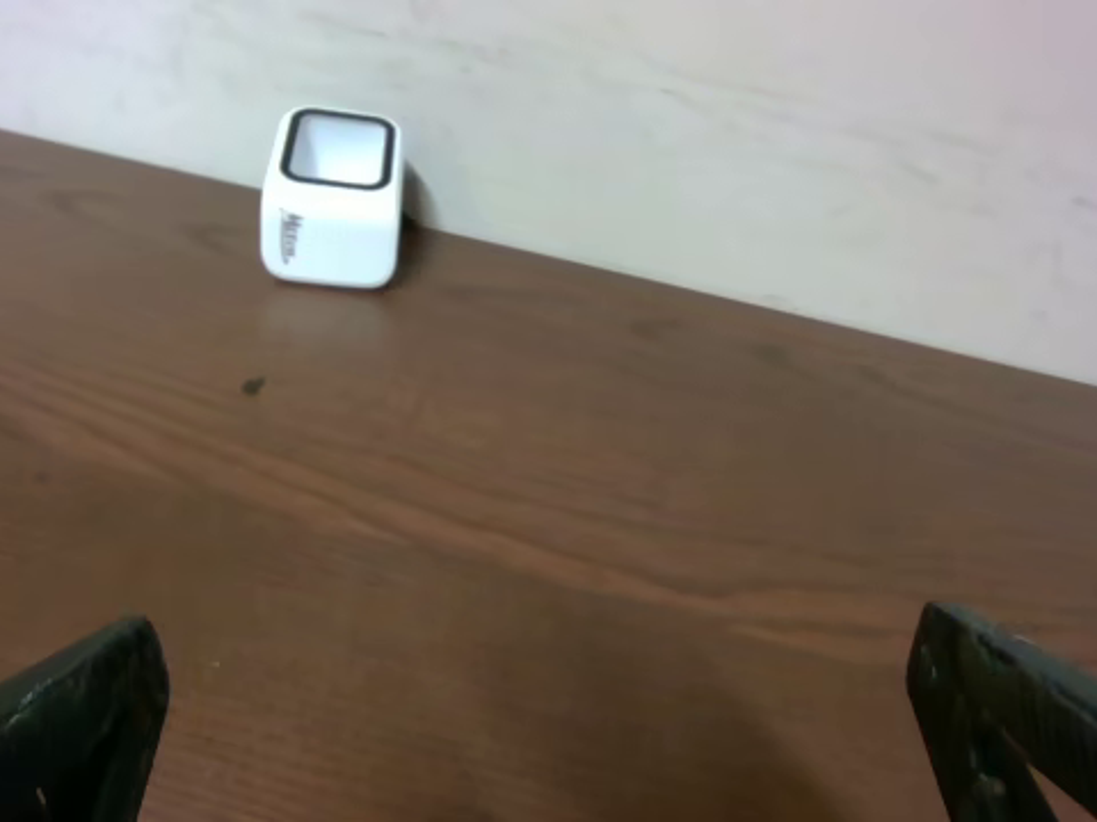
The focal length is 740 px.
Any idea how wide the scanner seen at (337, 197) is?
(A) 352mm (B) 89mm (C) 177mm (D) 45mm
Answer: B
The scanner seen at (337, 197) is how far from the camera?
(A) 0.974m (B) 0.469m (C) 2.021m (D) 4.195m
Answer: B
